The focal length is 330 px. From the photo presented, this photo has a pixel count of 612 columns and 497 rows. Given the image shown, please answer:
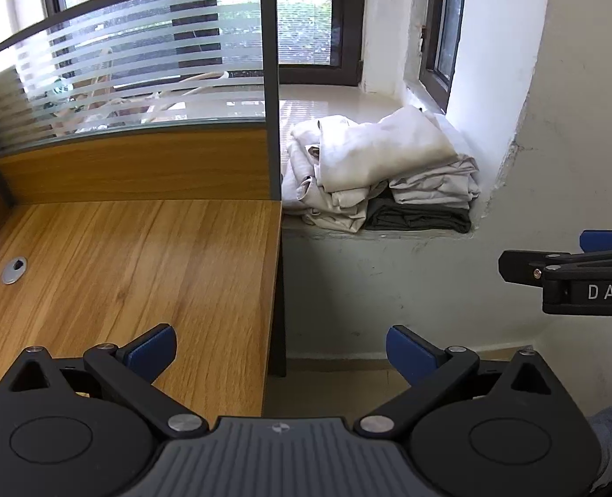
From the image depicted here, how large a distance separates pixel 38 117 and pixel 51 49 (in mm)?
138

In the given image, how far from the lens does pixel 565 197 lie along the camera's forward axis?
0.561 metres

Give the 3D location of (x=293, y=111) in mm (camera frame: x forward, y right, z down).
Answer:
(1170, -44, -520)

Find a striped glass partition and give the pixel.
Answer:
(137,65)

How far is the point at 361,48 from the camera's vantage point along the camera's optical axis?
1267mm

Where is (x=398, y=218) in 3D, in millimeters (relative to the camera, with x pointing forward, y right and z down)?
(657, 190, -62)

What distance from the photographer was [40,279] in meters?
0.369

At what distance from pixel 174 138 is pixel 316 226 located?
33.3 cm

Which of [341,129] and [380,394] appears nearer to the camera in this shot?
[341,129]

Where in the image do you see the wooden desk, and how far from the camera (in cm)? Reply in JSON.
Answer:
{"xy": [115, 271], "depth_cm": 39.1}

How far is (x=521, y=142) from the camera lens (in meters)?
0.494

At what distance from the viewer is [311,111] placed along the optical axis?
1.170 metres

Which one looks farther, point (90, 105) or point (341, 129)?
point (341, 129)

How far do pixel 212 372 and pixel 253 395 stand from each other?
0.050 meters

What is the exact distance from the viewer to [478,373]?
8.3 centimetres

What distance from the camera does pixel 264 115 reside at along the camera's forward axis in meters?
0.437

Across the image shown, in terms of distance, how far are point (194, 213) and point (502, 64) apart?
64.4 cm

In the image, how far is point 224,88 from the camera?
15.95 inches

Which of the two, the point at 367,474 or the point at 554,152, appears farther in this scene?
the point at 554,152
